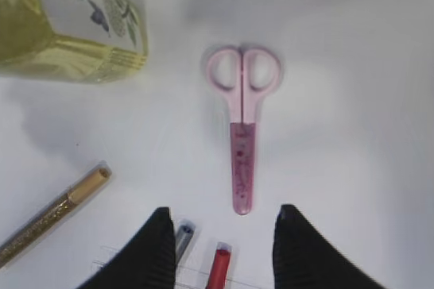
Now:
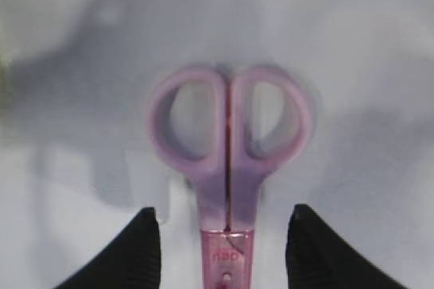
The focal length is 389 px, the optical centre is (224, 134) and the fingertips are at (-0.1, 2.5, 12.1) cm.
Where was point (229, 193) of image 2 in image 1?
[243, 105]
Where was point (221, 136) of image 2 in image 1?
[239, 79]
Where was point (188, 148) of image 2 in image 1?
[224, 84]
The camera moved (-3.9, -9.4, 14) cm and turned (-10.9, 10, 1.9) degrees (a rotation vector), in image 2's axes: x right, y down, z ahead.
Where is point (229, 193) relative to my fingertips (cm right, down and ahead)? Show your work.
In image 1: (243, 105)
Lens distortion: small
Corrected for the turn = (243, 105) rotated by (10.9, -10, -1.9) degrees = (172, 28)
Disparity in y = 28 − 193 = -165 px
Pixels from centre = 28 − 134 = -106 px
Depth = (focal length × move down − pixels from centre × move ahead) ÷ disparity = (389 × (-9.4) − (-106) × 14) ÷ (-165) = (-3656.6 − (-1484)) ÷ (-165) = -2172.6 ÷ (-165) = 13.2 cm
Right of the camera = (x − centre x) × depth ÷ focal length = (229 − 224) × 13.2 ÷ 389 = 0.2 cm
Down from the camera = (y − centre y) × depth ÷ focal length = (193 − 134) × 13.2 ÷ 389 = 2.0 cm
Offset = (right, down, depth) − fingertips = (0.2, 2.0, 13.2) − (-0.1, 2.5, 12.1) = (0.3, -0.5, 1.1) cm
Is that point where the fingertips would close? maybe
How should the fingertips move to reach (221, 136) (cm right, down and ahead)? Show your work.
In image 1: (239, 79)
Lens distortion: small
Corrected for the turn = (239, 79) rotated by (10.9, -10, -1.9) degrees = (166, 0)
Disparity in y = 0 − 136 = -136 px
Pixels from centre = 0 − 134 = -134 px
Depth = (focal length × move down − pixels from centre × move ahead) ÷ disparity = (389 × (-9.4) − (-134) × 14) ÷ (-136) = (-3656.6 − (-1876)) ÷ (-136) = -1780.6 ÷ (-136) = 13.1 cm
Right of the camera = (x − centre x) × depth ÷ focal length = (221 − 224) × 13.1 ÷ 389 = -0.1 cm
Down from the camera = (y − centre y) × depth ÷ focal length = (136 − 134) × 13.1 ÷ 389 = 0.1 cm
Offset = (right, down, depth) − fingertips = (-0.1, 0.1, 13.1) − (-0.1, 2.5, 12.1) = (0.0, -2.4, 1.0) cm
Is that point where the fingertips would close? no
